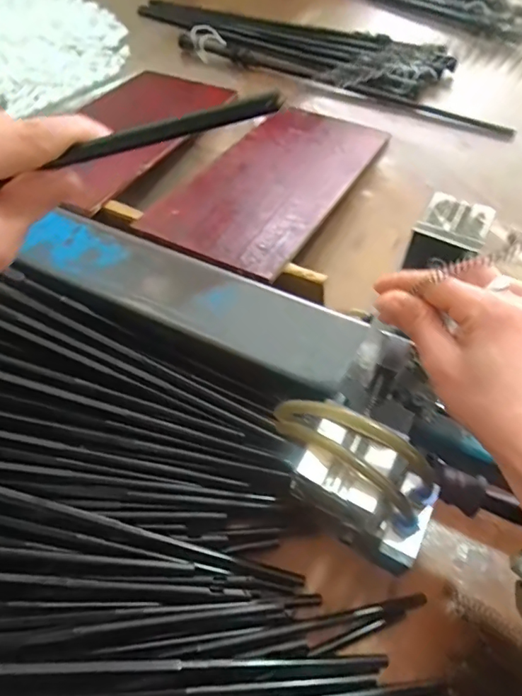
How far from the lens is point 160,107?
721 mm

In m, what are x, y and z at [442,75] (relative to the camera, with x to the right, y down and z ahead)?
(0.287, -0.431, 0.774)

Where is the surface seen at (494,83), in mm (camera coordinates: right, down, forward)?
(366, -414, 768)

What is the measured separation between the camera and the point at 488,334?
26.6 centimetres

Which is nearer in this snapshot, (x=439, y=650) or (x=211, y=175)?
(x=439, y=650)

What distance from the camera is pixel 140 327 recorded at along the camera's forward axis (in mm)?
475

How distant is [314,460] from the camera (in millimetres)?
291

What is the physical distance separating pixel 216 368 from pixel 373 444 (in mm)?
216

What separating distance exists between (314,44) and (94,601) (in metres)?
0.828

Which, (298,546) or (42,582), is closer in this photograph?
(42,582)

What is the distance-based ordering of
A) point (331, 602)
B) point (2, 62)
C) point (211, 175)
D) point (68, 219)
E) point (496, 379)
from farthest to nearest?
point (2, 62), point (211, 175), point (68, 219), point (331, 602), point (496, 379)

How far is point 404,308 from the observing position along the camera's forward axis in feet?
0.992

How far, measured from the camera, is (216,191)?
22.46 inches

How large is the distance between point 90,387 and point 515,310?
1.153ft

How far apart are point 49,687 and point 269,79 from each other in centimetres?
81.8

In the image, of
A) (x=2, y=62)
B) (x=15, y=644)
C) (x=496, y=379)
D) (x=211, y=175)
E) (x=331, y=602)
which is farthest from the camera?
(x=2, y=62)

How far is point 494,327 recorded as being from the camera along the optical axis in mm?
266

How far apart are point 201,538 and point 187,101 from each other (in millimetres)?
621

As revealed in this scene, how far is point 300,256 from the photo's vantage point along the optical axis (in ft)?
1.964

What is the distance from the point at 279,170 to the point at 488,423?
0.440 m

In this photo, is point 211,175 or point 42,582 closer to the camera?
point 42,582

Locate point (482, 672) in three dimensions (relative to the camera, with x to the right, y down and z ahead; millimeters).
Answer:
(161, 236, 356)

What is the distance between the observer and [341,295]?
0.557 metres
